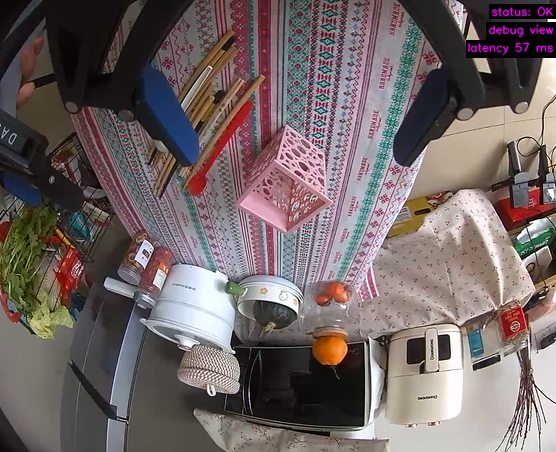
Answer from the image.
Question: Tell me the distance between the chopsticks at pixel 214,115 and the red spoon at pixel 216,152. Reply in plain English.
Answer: The estimated distance from the red spoon at pixel 216,152 to the chopsticks at pixel 214,115 is 57 millimetres.

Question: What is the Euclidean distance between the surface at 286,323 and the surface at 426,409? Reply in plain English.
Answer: The real-world distance between the surface at 286,323 and the surface at 426,409 is approximately 445 millimetres.

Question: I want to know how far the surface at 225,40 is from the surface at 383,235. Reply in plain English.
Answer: The segment joining the surface at 225,40 and the surface at 383,235 has a length of 399 millimetres.

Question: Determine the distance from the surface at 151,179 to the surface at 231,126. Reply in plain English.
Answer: The actual distance between the surface at 151,179 and the surface at 231,126 is close to 193 millimetres.

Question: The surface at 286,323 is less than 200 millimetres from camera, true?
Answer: no

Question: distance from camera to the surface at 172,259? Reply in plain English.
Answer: The surface at 172,259 sits 539 millimetres from the camera.

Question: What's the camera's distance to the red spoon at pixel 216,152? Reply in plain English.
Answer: In this image, the depth of the red spoon at pixel 216,152 is roughly 312 millimetres.

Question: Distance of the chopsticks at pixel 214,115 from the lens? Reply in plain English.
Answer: In this image, the depth of the chopsticks at pixel 214,115 is roughly 269 millimetres.

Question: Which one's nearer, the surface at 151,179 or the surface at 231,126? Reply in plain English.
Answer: Depth-wise, of the surface at 151,179 and the surface at 231,126, the nearer is the surface at 231,126.

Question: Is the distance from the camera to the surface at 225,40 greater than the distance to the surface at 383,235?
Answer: no

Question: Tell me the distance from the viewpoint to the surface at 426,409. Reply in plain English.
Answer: The surface at 426,409 has a depth from the camera of 348 millimetres.

